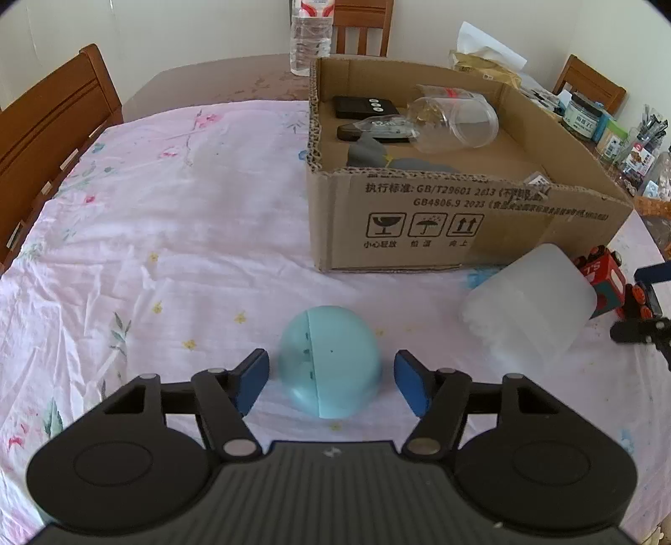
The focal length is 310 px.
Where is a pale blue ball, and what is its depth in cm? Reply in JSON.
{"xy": [331, 365], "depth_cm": 13.2}
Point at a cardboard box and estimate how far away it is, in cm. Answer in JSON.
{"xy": [419, 218], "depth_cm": 15.8}
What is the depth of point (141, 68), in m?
0.899
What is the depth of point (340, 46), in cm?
93.2
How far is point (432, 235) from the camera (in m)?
0.169
